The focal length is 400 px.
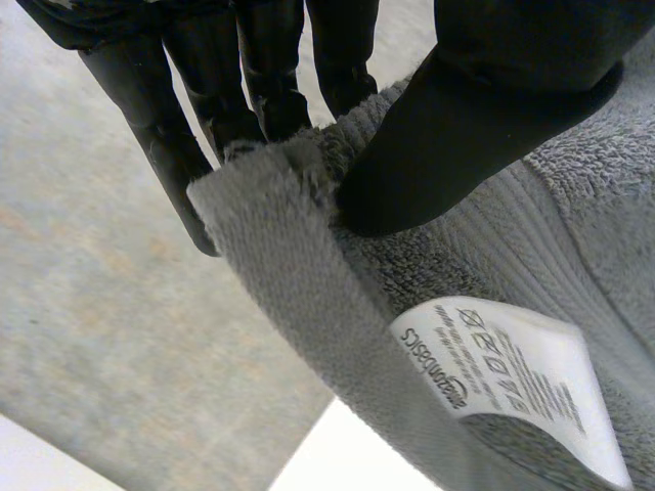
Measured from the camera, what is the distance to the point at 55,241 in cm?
60.0

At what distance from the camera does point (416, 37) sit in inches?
31.90

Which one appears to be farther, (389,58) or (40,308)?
(389,58)

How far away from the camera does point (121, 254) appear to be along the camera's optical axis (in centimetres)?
63.0

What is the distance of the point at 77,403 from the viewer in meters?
0.61

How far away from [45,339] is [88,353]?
0.204ft

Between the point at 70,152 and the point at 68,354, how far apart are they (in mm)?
307

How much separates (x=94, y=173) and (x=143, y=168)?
0.234 ft

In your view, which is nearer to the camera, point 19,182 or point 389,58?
point 19,182

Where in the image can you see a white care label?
(507,384)

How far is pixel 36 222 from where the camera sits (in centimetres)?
59.2

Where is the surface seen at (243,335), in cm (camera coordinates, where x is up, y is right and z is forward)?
(-14.8, -14.7, 69.0)

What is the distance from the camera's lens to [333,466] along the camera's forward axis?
0.60 metres

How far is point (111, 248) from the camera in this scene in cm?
62.5

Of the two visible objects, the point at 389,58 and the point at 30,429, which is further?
the point at 389,58

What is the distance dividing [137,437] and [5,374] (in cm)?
21.0

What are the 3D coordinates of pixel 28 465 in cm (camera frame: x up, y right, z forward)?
(-30.5, -42.1, 56.0)

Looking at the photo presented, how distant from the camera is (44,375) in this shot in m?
0.59
